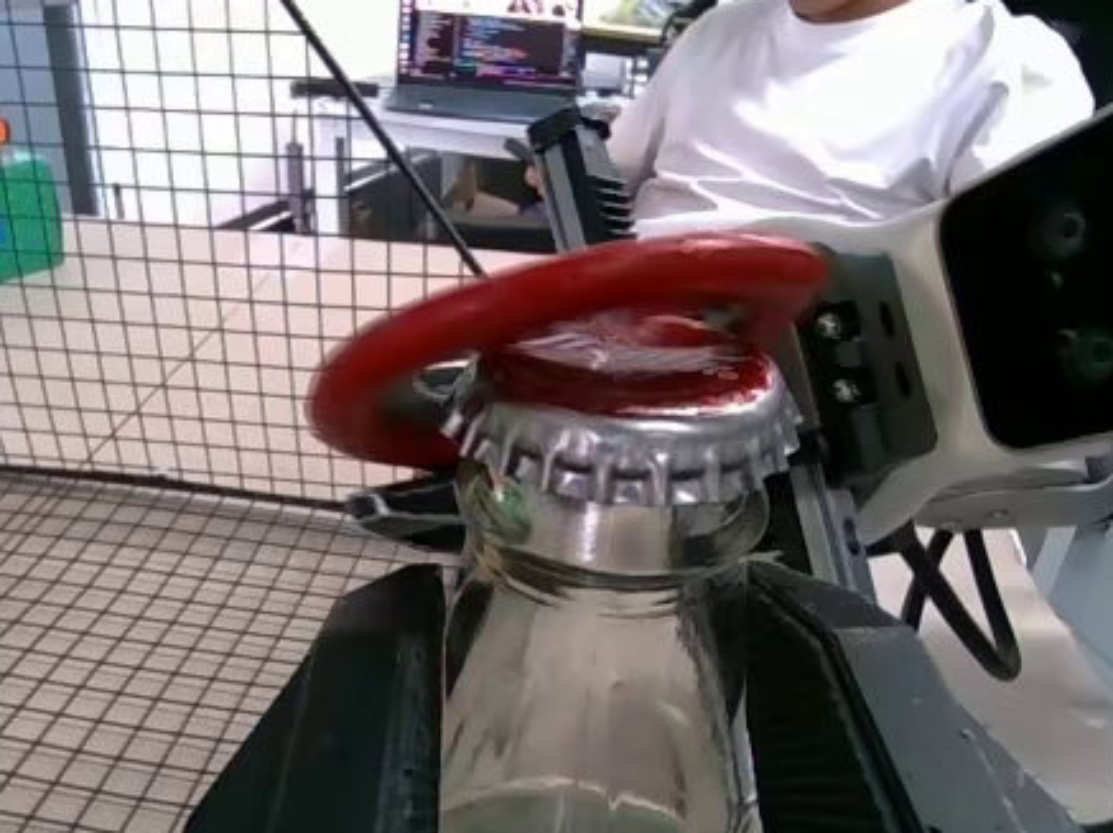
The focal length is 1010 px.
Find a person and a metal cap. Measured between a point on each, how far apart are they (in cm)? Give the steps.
Person: pixel (826, 92), depth ~ 97.9 cm
Metal cap: pixel (627, 444), depth ~ 7.5 cm
Difference in the image plane ~ 51.6 cm
Depth difference = 97.9 - 7.5 = 90.4 cm
Total distance = sqrt(difference in the image plane**2 + depth difference**2) = sqrt(51.6**2 + 90.4**2) = 104.1 cm
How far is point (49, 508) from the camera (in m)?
0.406
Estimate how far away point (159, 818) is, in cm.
26.2
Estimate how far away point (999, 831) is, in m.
0.061
